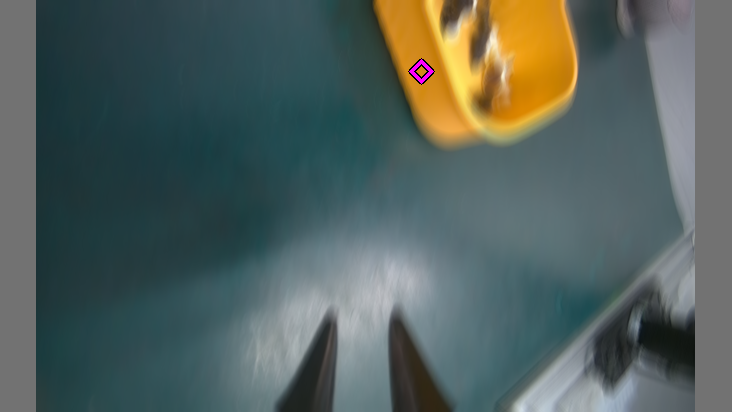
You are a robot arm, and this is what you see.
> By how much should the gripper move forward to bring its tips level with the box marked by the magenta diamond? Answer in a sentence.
Looking down the gripper's axis, the fingertips are behind the box marked by the magenta diamond by 147 mm.
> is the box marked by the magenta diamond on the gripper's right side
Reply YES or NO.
YES
